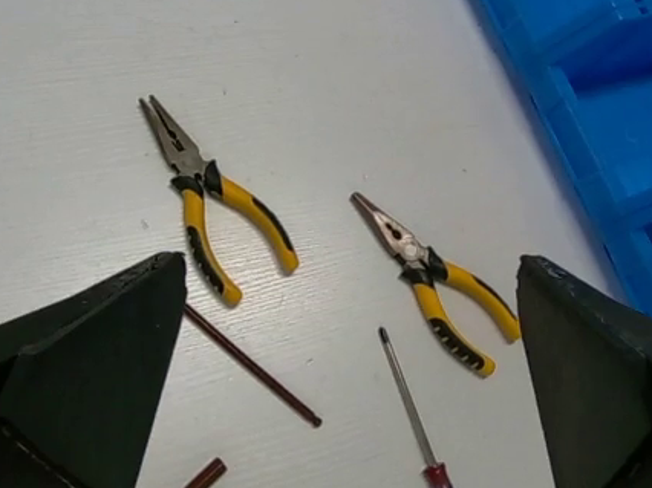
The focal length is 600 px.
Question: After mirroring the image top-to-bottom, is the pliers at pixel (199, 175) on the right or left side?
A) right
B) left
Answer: B

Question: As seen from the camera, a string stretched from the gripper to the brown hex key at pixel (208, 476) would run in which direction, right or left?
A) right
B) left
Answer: B

